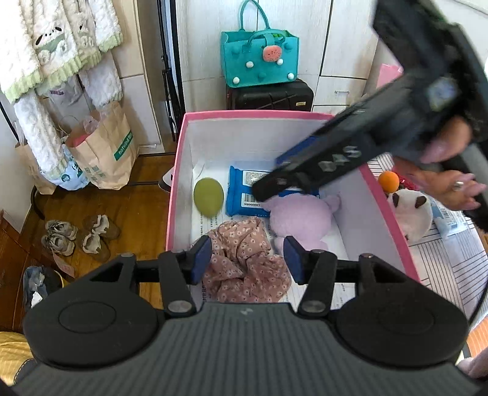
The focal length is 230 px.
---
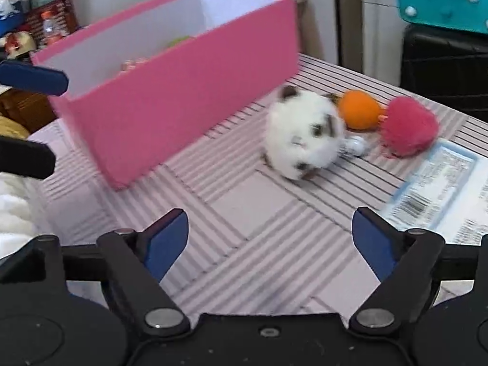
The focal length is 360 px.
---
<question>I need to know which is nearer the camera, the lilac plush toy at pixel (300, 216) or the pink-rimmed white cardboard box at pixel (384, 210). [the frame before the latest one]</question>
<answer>pink-rimmed white cardboard box</answer>
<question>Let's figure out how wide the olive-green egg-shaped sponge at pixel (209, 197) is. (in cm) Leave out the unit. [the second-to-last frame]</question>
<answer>4.0</answer>
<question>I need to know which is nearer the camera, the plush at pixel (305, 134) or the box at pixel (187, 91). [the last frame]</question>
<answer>plush</answer>
